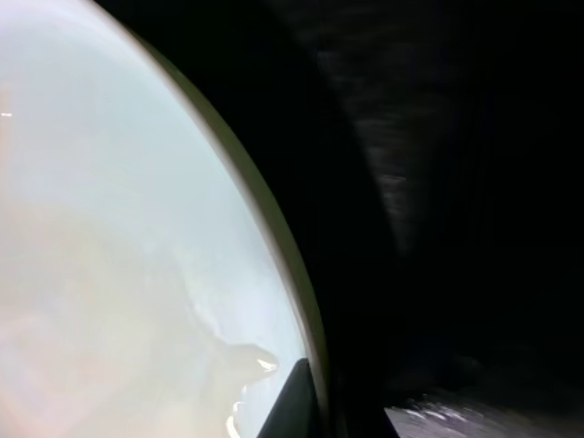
camera-to-point (407, 43) distance: 0.071 m
point (108, 201) depth (from camera): 0.108 m
viewer distance to point (200, 311): 0.105 m
depth to point (213, 169): 0.094 m
point (198, 96) depth value: 0.091 m
depth reading for point (213, 230): 0.098 m
point (69, 35) range from camera: 0.101 m
point (200, 311) to point (69, 35) straight line: 0.068 m
